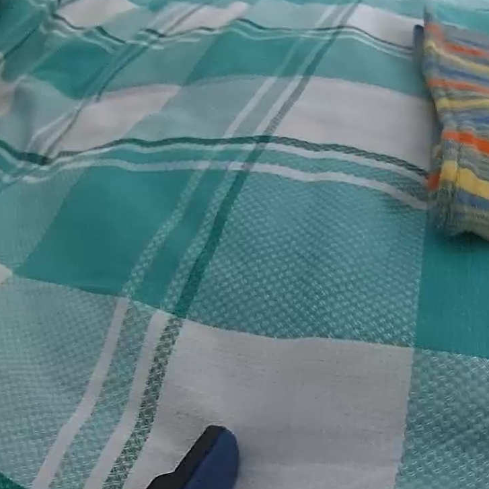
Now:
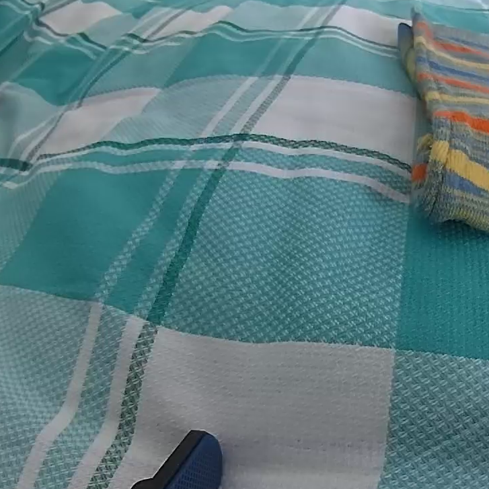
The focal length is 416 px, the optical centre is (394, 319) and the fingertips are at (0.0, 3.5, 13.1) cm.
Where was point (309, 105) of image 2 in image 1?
[330, 108]
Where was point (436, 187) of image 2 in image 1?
[446, 205]
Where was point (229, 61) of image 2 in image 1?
[248, 60]
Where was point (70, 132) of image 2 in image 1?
[91, 128]
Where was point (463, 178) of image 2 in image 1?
[472, 194]
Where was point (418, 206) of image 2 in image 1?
[432, 218]
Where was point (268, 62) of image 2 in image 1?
[287, 62]
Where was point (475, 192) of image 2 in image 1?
[486, 206]
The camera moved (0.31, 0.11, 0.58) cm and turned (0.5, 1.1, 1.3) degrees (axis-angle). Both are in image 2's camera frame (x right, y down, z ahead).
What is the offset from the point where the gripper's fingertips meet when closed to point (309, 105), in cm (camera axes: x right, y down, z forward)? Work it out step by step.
Same point in image 1: (330, 108)
Lens distortion: too large to triangulate
Depth ≈ 18.8 cm
Right of the camera ≈ -4.3 cm
Down from the camera ≈ -10.8 cm
From the fingertips = (right, down, depth) − fingertips = (-4.3, -10.8, 18.8) − (0.0, 3.5, 13.1) = (-4.3, -14.3, 5.7) cm
Is that point where the fingertips would close? no
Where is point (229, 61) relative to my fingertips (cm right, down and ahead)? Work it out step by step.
Same point in image 1: (248, 60)
Lens distortion: too large to triangulate
Depth ≈ 22.1 cm
Right of the camera ≈ -11.0 cm
Down from the camera ≈ -17.1 cm
From the fingertips = (right, down, depth) − fingertips = (-11.0, -17.1, 22.1) − (0.0, 3.5, 13.1) = (-11.0, -20.6, 9.0) cm
Is that point where the fingertips would close? no
